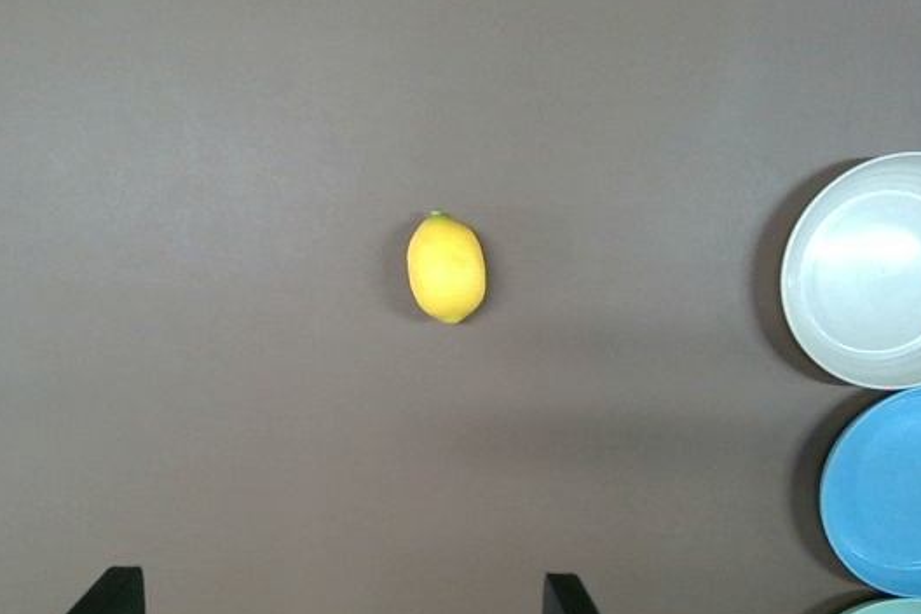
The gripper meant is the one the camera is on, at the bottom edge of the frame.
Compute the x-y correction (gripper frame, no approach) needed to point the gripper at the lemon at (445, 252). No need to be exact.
6 cm to the right, 11 cm up.
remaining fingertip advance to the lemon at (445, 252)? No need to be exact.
38 cm.
